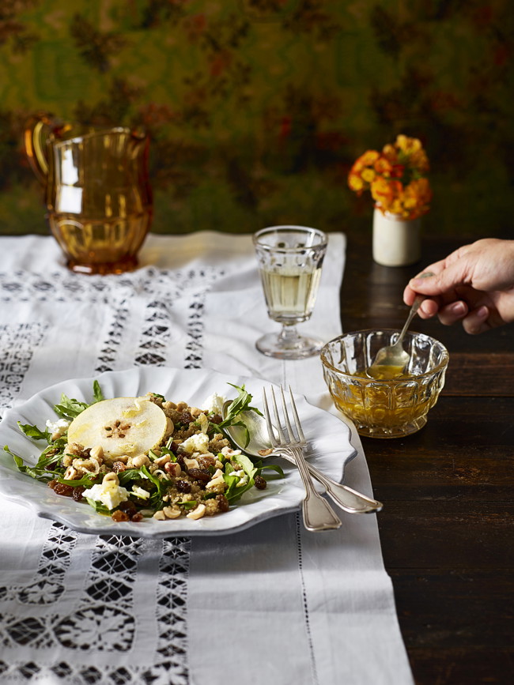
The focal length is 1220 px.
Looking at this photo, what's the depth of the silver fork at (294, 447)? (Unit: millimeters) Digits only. 957
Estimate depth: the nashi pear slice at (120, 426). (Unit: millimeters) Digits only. 967
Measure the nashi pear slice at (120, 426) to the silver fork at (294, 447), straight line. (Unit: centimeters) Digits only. 13.9
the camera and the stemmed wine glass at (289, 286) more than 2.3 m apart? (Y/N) N
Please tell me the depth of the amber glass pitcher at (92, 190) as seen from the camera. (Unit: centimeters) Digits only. 139.8
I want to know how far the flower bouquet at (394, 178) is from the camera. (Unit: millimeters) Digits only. 1437
